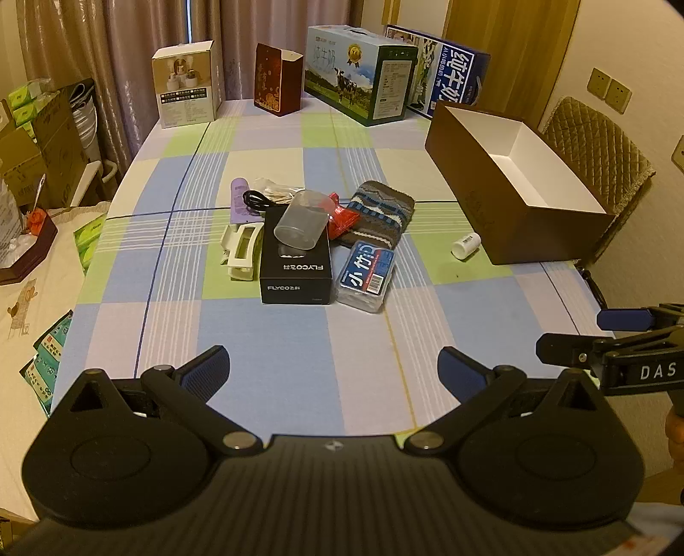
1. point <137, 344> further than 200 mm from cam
Yes.
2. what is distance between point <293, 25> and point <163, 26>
596 mm.
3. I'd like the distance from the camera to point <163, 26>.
925 mm.
